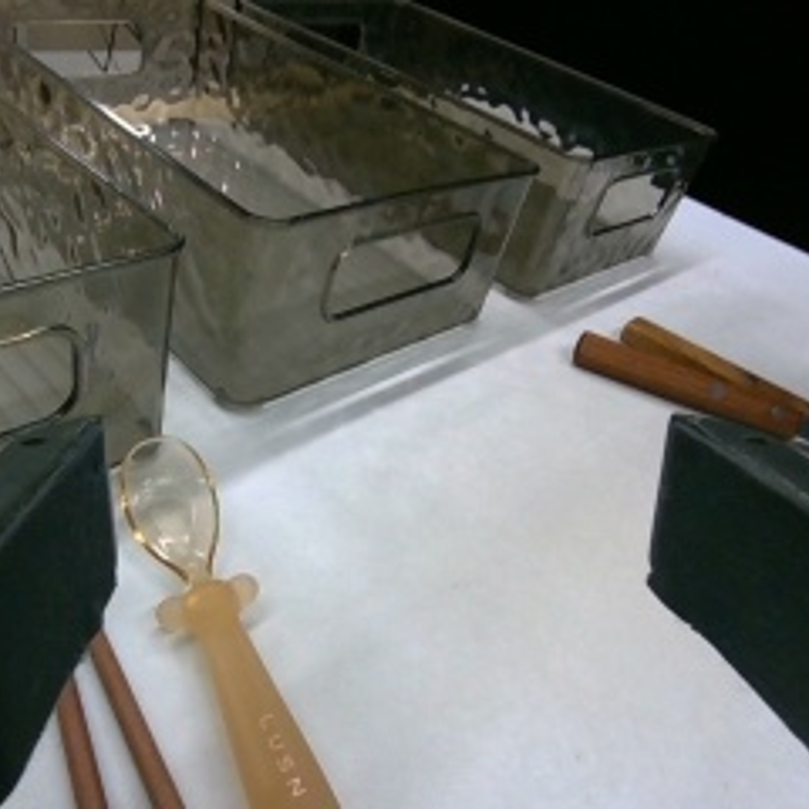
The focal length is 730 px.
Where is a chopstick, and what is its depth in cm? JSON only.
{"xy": [156, 776], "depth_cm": 16.3}
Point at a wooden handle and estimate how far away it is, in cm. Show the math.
Pixel: (632, 365)
Endpoints: (576, 345), (798, 426)
Apparent span = sqrt((798 - 576)^2 + (426 - 345)^2) = 236 px
Real span ≈ 9.9 cm
Depth = focal length * real span / apparent span = 730 * 9.9 / 236 = 30.6 cm
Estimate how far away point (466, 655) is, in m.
0.206
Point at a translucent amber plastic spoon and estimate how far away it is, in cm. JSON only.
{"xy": [166, 480], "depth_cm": 23.5}
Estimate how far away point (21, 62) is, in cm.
29.5
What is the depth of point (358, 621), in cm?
20.8
